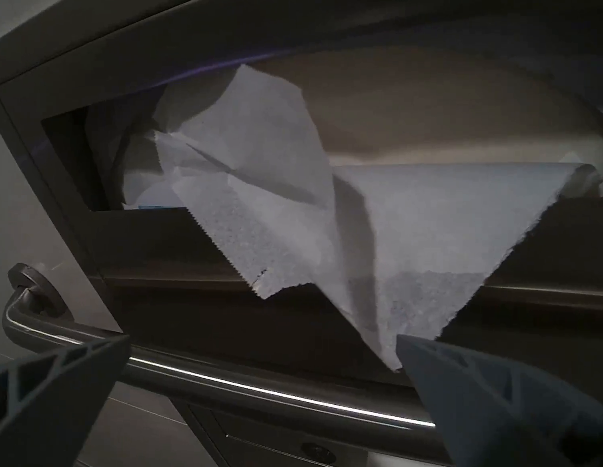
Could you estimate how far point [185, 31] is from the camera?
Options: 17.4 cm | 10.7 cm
17.4 cm
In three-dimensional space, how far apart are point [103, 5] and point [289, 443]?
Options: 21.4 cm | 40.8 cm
40.8 cm
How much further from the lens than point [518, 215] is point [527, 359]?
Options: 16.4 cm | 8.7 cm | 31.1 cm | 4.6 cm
8.7 cm
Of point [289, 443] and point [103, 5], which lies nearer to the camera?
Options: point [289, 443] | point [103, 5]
point [103, 5]
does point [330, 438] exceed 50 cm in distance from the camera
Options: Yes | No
No
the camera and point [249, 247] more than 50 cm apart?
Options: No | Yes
No
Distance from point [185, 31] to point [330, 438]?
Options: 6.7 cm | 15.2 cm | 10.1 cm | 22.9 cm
22.9 cm
